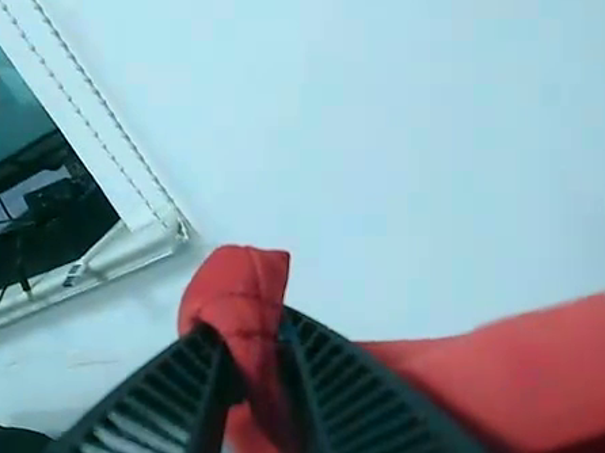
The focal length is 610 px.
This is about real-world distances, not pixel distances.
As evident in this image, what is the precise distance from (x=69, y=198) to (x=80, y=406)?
0.27 meters

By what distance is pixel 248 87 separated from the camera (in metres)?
0.54

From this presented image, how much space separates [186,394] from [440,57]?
45.1cm

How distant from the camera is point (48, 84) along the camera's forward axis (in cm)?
56.3

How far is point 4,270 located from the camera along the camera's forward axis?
2.368 ft

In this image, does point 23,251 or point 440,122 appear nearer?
point 440,122

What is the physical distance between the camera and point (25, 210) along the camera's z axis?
2.411 feet

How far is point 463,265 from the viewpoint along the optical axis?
1.968 feet

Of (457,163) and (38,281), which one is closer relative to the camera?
(457,163)

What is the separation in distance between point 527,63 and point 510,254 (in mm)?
183

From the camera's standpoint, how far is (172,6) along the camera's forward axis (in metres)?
0.51

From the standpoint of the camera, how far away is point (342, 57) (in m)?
0.51

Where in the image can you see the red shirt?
[239,296]

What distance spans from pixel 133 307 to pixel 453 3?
45.6cm

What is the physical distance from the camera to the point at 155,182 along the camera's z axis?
596 millimetres

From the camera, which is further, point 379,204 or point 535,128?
point 379,204

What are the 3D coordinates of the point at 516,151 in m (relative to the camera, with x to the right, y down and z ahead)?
(0.186, -0.066, 0.535)

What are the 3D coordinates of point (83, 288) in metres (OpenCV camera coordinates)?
(-0.236, 0.066, 0.661)
